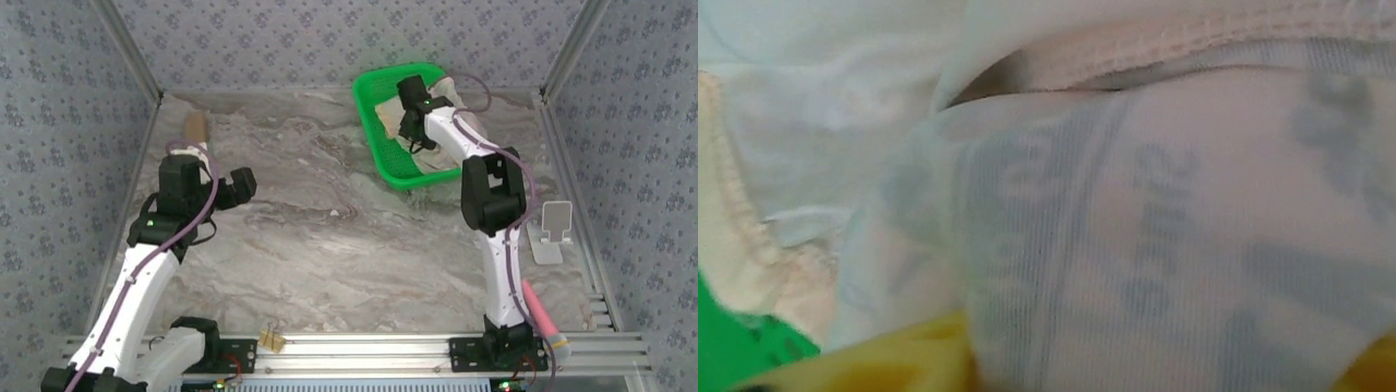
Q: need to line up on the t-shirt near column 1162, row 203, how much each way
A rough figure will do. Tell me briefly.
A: Correction is 0 cm to the right and 3 cm up.
